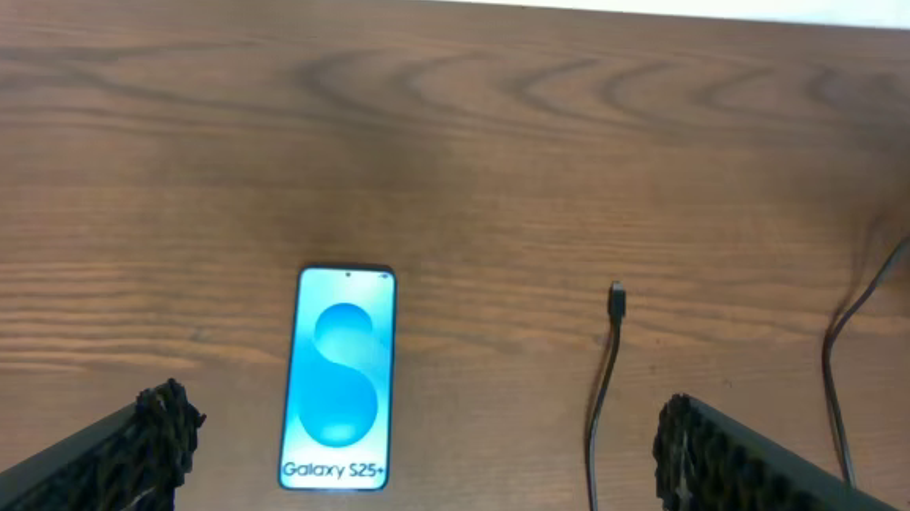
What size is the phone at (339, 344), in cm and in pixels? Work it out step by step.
Physical size ~ 15.8 cm
Edge pixels: (332, 490), (343, 265)
Apparent size = sqrt((343 - 332)**2 + (490 - 265)**2) = 225 px
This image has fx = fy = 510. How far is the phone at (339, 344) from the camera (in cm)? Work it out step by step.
Distance from the camera = focal length * physical size / apparent size = 510 * 15.8 / 225 = 35.8 cm
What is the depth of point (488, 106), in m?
0.47
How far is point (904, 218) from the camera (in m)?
0.50
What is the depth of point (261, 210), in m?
0.41
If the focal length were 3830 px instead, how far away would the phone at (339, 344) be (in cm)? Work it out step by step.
Distance from the camera = focal length * physical size / apparent size = 3830 * 15.8 / 225 = 269.0 cm
